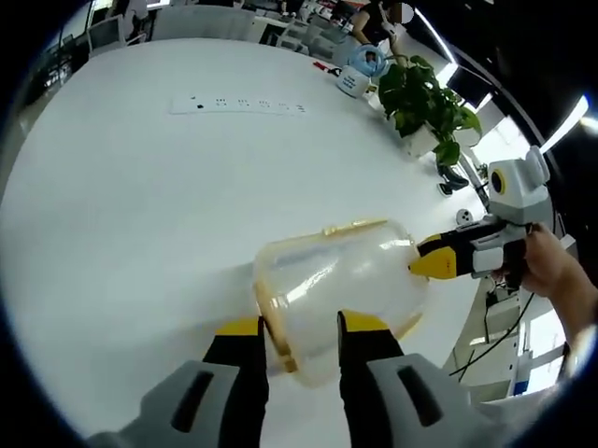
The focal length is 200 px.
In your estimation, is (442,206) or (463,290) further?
(442,206)

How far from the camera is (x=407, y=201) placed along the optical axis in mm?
387

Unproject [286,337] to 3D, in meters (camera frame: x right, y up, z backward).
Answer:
(-0.010, -0.071, -0.109)

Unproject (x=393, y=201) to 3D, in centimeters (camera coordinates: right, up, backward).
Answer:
(17.9, 4.4, -35.8)

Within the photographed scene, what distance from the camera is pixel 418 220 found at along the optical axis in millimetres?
374

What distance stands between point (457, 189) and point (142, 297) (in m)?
0.936

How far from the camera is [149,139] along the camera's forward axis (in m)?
0.191

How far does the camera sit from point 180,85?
0.858 feet

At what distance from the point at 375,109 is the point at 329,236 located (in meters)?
0.684

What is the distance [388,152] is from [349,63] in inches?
16.38

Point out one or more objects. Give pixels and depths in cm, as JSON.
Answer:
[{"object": "round white bench", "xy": [139, 196], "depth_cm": 16.0}]

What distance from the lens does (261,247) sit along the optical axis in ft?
0.659

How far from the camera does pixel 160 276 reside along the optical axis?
141 mm

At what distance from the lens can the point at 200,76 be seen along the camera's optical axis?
0.298 meters

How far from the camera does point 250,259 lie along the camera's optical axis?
19.1 centimetres

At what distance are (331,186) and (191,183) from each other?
0.195 metres

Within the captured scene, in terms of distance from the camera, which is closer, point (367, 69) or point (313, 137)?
point (313, 137)

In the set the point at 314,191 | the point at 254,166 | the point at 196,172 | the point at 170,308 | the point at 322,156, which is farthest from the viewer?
the point at 322,156
